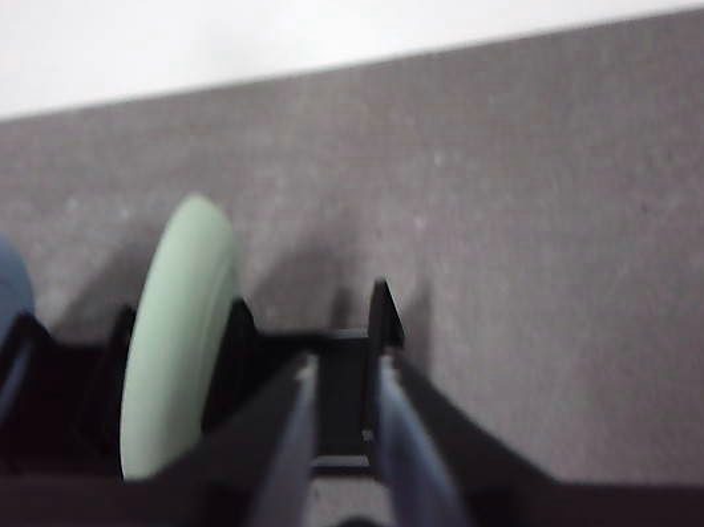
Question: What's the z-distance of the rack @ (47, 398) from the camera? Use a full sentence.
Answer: Relative to the camera, the rack @ (47, 398) sits at a depth of 50.8 centimetres.

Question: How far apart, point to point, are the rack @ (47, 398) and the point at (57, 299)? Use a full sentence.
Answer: Measured point to point, the rack @ (47, 398) and the point at (57, 299) are 12.3 centimetres apart.

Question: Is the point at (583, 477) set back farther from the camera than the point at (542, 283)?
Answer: no

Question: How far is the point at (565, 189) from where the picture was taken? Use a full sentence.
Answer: The depth of the point at (565, 189) is 53.0 centimetres.

